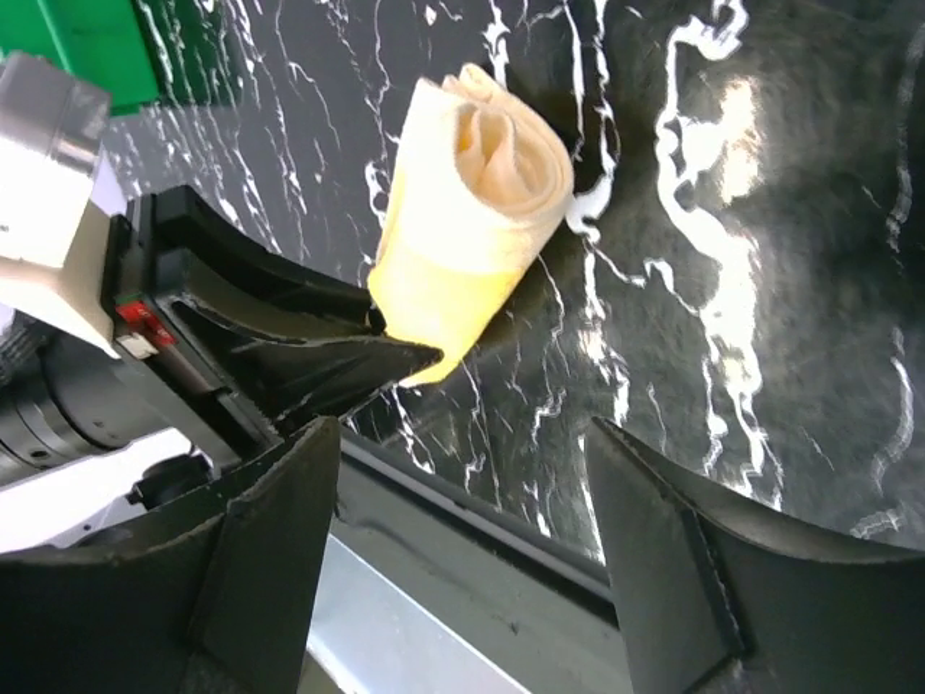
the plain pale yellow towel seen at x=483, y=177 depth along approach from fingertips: 8 cm
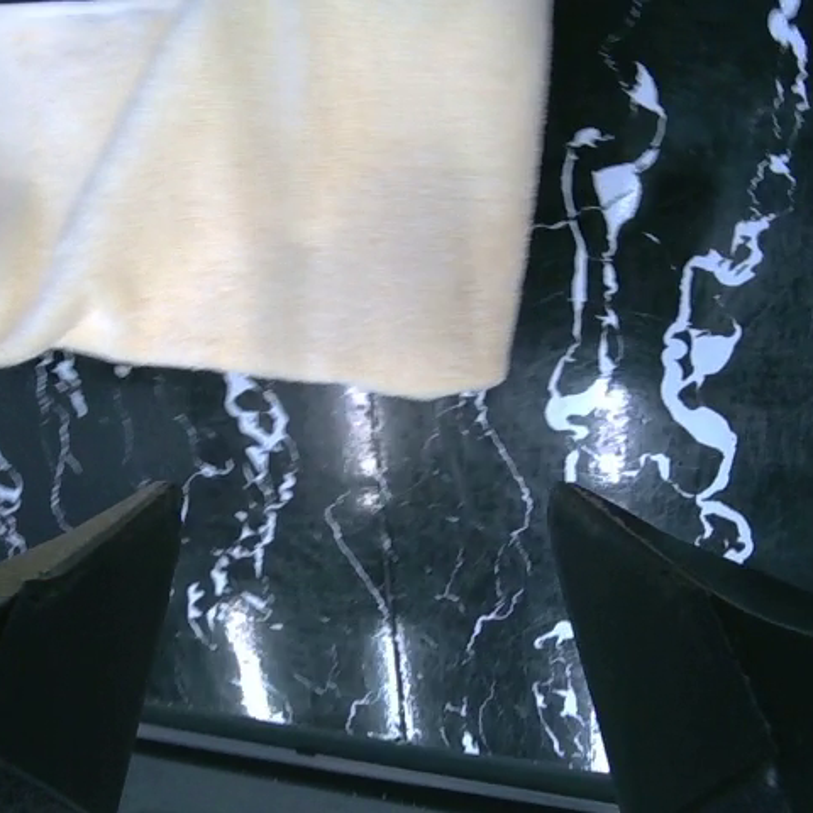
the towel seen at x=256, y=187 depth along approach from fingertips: 12 cm
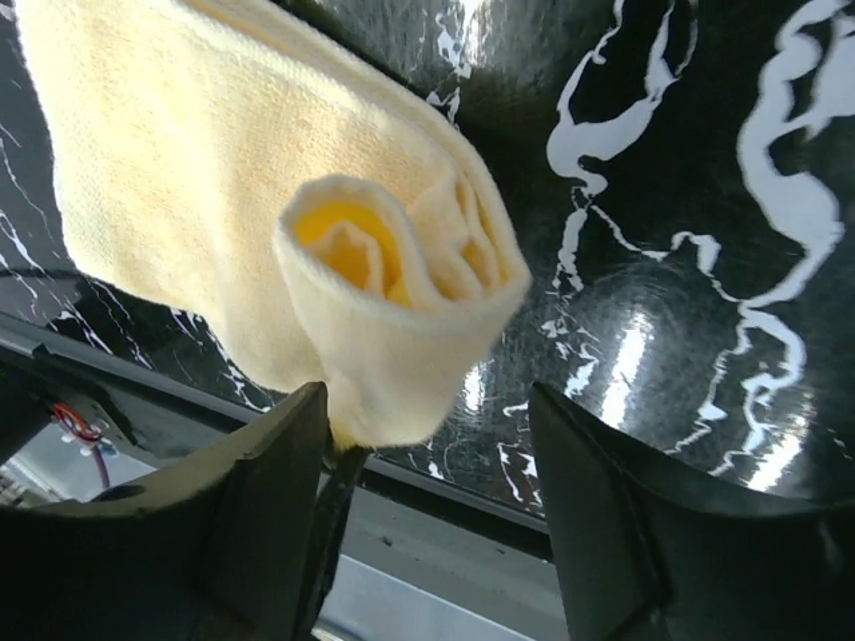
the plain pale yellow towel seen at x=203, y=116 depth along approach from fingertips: 5 cm
